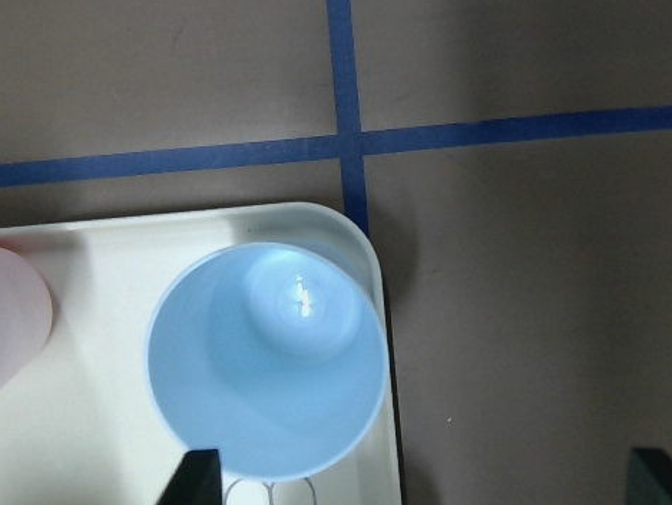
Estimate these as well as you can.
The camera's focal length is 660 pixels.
Forward distance along the tool axis, fingertips to the blue cup at x=268, y=353 (cm)? No need to be exact.
=> 12cm
Relative to where the hand is now, is the blue cup at x=268, y=353 left or right?
=> Left
